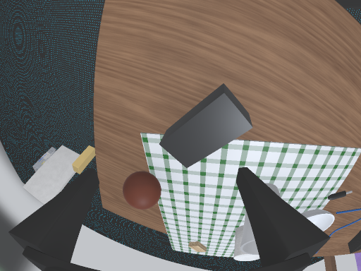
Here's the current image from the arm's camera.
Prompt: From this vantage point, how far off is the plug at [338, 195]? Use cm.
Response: roughly 19.1 cm

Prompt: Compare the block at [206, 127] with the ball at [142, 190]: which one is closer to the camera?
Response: the block

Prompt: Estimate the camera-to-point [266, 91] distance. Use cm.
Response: roughly 15.2 cm

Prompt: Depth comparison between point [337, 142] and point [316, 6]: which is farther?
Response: point [337, 142]

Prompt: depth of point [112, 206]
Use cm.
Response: roughly 36.4 cm

